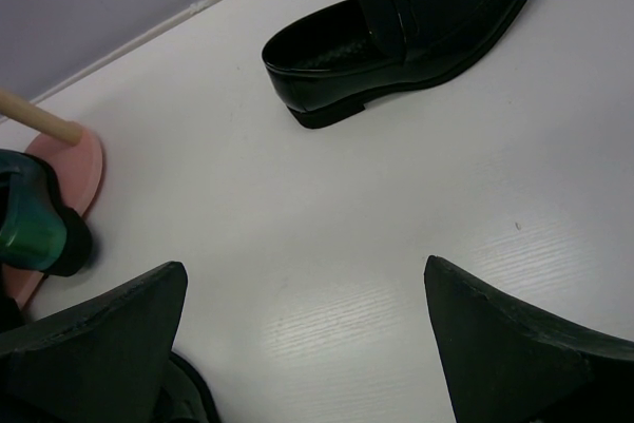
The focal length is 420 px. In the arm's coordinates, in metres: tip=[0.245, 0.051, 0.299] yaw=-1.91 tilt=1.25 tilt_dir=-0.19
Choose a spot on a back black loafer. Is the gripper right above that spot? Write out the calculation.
Back black loafer: pixel (399, 37)
Going straight down, the gripper lands at: (429, 326)
Error right in the picture: about 0.011 m, after correcting for the viewing angle (in raw pixels, the point is left of the landing spot)
Error up in the picture: about 0.257 m
Picture right, in the arm's axes = (cos(yaw), sin(yaw)) = (cos(-1.91), sin(-1.91)) = (-0.333, -0.943)
Picture up, in the arm's axes = (-sin(yaw), cos(yaw)) = (0.943, -0.333)
Move = error right * picture right + error up * picture up = 0.011 * (-0.333, -0.943) + 0.257 * (0.943, -0.333) = (0.239, -0.096) m
Target = tip + move = (0.245, 0.051) + (0.239, -0.096) = (0.484, -0.045) m
Distance to move = sqrt(0.239^2 + (-0.096)^2) = 0.258 m
Lined up (within 0.02 m)? 0.258 >= 0.02, so no
